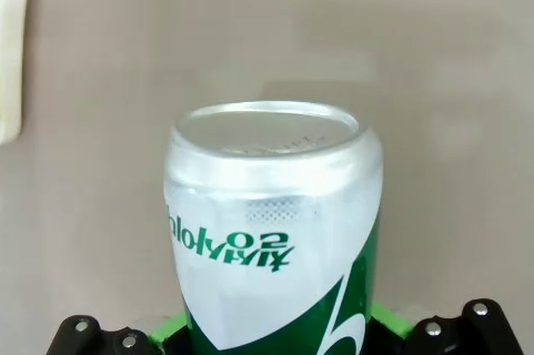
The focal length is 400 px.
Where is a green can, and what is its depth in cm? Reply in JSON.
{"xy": [274, 231], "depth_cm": 7.3}
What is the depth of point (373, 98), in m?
0.14
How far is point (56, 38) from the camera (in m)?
0.17
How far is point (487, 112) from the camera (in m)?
0.13
